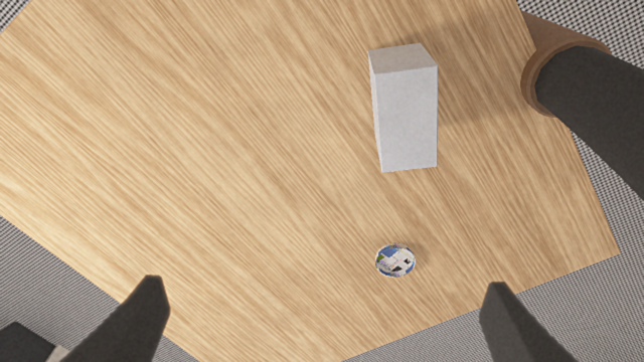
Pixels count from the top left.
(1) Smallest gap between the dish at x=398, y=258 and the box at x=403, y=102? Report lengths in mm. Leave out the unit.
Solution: 177
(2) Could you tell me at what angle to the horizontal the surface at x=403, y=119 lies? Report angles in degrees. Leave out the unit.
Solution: 0
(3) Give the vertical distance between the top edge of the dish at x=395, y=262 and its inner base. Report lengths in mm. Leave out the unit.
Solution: 10
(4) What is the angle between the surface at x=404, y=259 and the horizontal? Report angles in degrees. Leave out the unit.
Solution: 0
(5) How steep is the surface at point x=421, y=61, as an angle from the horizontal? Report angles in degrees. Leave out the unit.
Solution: 90
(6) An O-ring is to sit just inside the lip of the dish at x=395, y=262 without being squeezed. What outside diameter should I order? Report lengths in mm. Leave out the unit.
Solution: 57
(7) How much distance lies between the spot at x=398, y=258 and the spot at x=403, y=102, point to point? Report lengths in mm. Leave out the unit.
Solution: 299
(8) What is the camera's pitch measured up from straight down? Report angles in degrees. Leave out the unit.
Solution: 32
